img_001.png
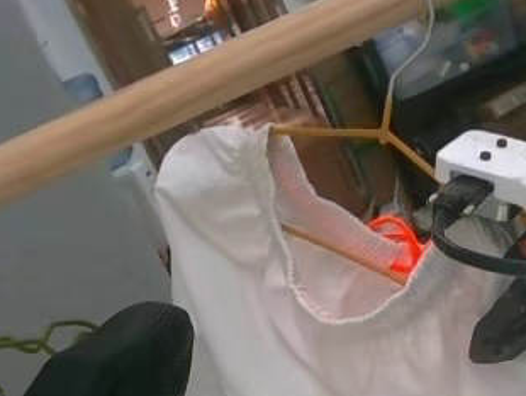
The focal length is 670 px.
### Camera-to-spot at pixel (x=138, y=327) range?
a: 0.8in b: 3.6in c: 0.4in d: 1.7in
b

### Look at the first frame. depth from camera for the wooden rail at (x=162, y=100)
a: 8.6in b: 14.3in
b

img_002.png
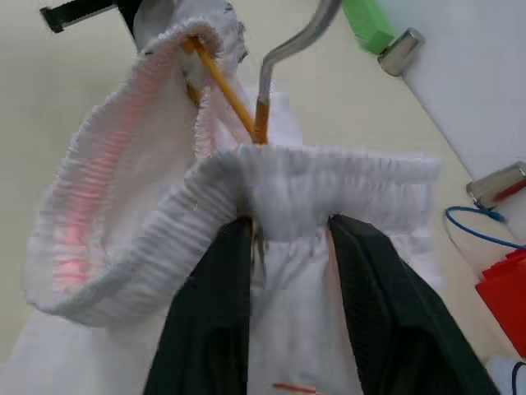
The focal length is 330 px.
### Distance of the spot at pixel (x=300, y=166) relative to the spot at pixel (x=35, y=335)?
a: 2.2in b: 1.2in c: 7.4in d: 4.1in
c

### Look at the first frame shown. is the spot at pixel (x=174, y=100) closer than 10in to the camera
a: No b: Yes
a

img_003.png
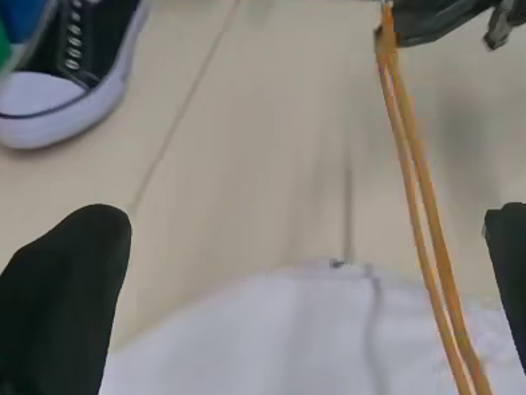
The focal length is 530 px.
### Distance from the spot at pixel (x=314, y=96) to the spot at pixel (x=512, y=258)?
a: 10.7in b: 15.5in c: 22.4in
b

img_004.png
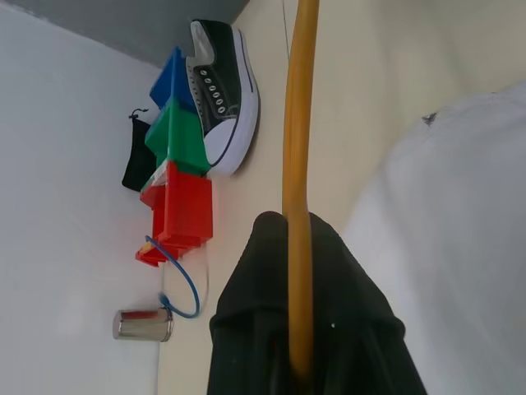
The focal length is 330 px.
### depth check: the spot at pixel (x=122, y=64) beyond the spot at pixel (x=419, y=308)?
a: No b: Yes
b

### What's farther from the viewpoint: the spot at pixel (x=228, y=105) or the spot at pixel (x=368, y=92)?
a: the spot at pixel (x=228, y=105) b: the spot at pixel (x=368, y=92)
a

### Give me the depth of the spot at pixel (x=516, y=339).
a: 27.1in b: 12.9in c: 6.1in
c

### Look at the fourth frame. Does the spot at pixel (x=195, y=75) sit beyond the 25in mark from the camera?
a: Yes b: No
b

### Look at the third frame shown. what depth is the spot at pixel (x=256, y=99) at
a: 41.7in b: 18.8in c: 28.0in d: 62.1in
b

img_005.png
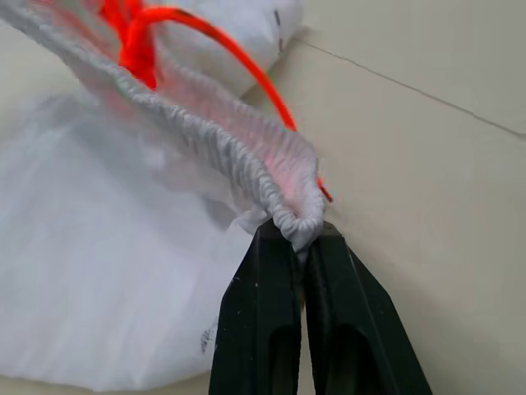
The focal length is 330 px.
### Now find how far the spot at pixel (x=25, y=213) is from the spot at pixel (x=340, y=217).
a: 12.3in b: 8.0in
b

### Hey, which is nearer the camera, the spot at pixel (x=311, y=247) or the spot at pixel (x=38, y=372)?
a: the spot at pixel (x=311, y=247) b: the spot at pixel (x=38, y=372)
a

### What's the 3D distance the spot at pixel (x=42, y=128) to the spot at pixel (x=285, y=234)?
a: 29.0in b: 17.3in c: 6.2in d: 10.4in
d

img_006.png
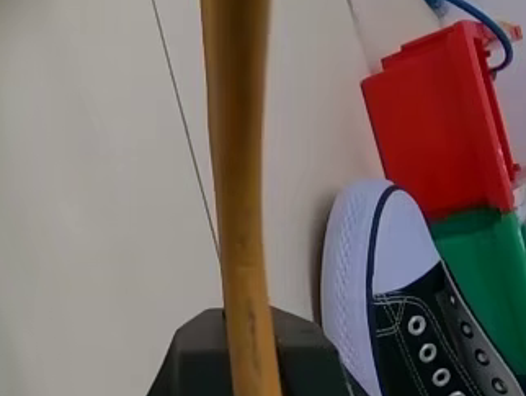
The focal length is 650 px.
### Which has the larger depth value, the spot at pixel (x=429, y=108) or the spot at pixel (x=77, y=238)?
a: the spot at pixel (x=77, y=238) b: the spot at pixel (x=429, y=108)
b

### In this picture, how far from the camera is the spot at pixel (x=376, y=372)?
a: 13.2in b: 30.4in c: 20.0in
a

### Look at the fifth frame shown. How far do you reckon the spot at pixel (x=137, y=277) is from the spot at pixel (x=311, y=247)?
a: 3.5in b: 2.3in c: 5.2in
c

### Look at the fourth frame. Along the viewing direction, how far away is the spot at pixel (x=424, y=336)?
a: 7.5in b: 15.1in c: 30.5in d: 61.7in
a

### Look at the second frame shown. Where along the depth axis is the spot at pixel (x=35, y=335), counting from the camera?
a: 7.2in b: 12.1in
a

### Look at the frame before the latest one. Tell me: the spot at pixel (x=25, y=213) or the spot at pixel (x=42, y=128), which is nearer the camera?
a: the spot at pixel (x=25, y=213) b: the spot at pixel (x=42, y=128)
a

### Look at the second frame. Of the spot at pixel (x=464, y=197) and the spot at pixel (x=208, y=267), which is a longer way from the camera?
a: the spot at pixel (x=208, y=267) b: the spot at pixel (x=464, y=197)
b

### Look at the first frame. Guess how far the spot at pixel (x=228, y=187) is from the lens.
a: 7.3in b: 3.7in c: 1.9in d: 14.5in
d

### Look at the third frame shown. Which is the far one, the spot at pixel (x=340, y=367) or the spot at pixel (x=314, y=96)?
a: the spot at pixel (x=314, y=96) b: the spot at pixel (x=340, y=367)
a

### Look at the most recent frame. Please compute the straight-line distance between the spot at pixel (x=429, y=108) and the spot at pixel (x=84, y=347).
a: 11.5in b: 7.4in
a

